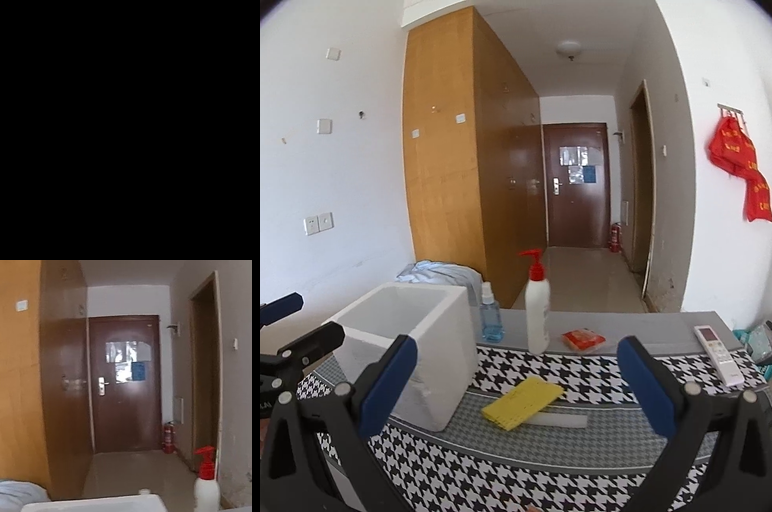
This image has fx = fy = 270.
distance from camera to the surface at (x=209, y=409)?
a) 2.79 meters
b) 1.32 meters
c) 0.63 meters
Answer: a
How far off is the surface at (x=119, y=392) from whoever took this picture?
a) 7.30 meters
b) 2.04 meters
c) 1.08 meters
d) 3.86 meters
Answer: d
I'd like the distance from the camera to the surface at (x=142, y=366).
a) 7.84 meters
b) 3.87 meters
Answer: b
Does the camera see the surface at (x=21, y=315) at a greater distance than the surface at (x=96, y=270)?
a) Yes
b) No
Answer: b
Range to the surface at (x=118, y=405)?
a) 3.86 meters
b) 8.22 meters
Answer: a
